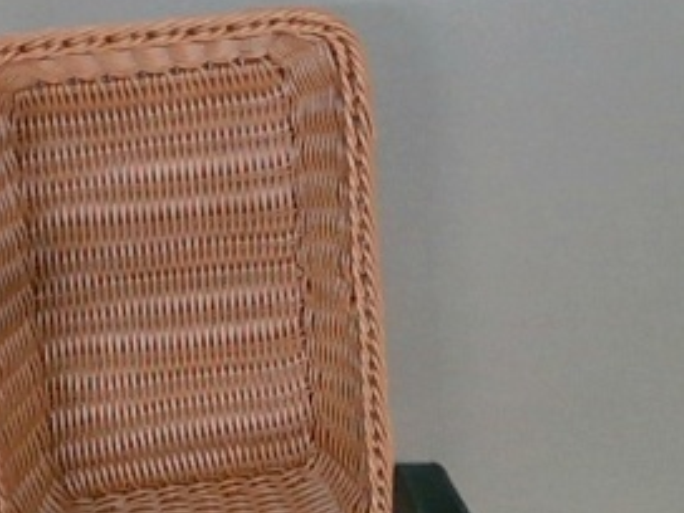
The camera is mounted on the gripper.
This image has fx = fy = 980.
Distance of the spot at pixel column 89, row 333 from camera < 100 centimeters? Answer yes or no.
yes
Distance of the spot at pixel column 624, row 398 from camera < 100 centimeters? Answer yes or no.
yes
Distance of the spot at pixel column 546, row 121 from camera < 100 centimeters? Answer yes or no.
yes
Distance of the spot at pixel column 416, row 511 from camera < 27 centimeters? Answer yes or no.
yes
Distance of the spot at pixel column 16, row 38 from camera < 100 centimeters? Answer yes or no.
yes
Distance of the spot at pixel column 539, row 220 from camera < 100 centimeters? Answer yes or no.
yes
